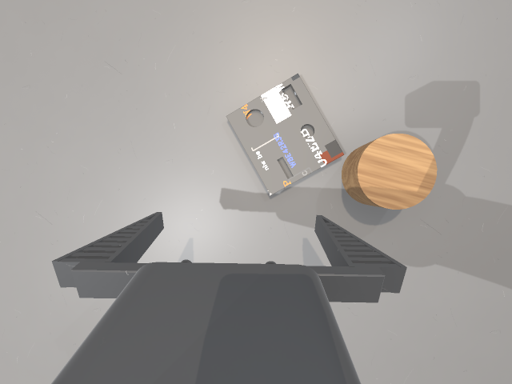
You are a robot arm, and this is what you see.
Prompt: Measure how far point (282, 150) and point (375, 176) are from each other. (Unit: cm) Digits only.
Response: 8

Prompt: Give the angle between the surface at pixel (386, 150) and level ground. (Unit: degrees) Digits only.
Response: 0

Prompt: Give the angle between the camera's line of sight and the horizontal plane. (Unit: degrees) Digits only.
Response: 86

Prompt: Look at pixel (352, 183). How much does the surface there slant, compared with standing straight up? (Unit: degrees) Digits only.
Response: 0

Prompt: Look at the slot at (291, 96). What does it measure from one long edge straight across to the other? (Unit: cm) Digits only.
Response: 1

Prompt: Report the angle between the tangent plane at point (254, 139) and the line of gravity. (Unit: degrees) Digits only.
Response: 90

